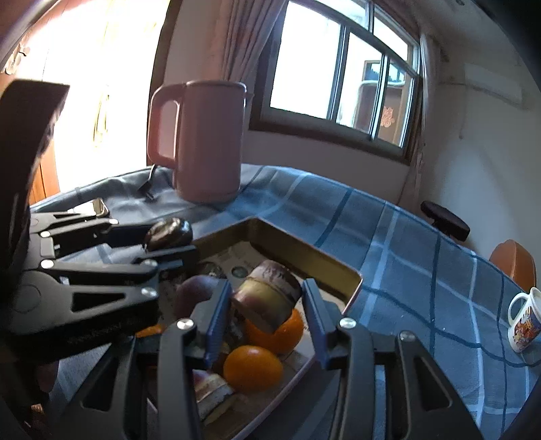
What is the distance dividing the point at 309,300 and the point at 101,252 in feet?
0.84

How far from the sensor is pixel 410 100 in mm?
1456

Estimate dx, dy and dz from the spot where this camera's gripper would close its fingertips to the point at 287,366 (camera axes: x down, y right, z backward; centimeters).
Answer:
(7.0, 1.7, -0.9)

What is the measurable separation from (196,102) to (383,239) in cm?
39.5

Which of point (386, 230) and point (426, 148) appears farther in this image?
point (426, 148)

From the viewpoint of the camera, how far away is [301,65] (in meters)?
1.00

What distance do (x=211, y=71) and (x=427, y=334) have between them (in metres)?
1.14

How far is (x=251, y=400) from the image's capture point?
0.367ft

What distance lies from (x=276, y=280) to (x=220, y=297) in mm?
30

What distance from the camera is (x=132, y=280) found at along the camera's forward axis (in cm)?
8.6

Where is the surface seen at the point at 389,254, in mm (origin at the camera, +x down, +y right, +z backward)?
(36, 199, -285)

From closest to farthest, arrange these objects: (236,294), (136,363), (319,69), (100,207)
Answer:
1. (136,363)
2. (236,294)
3. (100,207)
4. (319,69)

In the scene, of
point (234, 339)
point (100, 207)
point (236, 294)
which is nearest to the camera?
point (236, 294)

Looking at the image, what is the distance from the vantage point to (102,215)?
266 mm

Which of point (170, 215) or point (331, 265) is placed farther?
point (170, 215)

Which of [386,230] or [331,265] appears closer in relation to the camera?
[331,265]

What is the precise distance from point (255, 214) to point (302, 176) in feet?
0.49

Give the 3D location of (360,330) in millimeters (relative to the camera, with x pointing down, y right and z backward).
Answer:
(39, 38, -69)

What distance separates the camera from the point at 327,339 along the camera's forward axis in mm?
69

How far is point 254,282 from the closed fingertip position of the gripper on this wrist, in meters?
0.02

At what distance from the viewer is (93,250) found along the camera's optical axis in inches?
8.08

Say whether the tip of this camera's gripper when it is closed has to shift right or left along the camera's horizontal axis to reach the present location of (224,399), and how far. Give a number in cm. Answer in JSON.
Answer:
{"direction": "left", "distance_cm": 2.4}

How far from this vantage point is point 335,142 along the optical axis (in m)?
1.32

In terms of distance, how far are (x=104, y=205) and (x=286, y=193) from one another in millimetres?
350

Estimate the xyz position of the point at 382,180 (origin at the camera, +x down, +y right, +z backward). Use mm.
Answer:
(-501, 1168, -1753)

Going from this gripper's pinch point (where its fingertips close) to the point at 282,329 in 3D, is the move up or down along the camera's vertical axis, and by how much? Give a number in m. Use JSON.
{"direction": "down", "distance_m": 0.032}

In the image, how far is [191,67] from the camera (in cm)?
73.1
